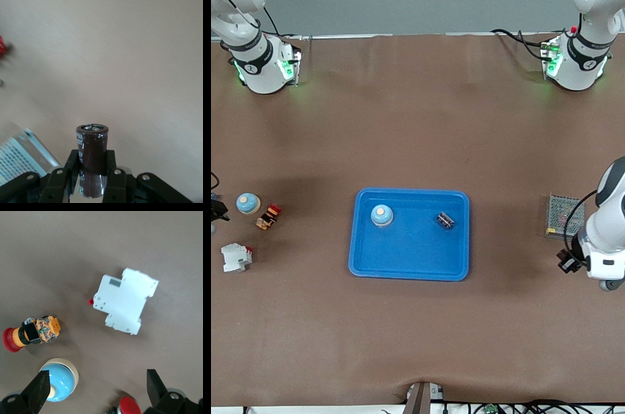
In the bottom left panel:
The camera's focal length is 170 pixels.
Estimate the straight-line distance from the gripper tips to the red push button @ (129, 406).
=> ~12.1 cm.
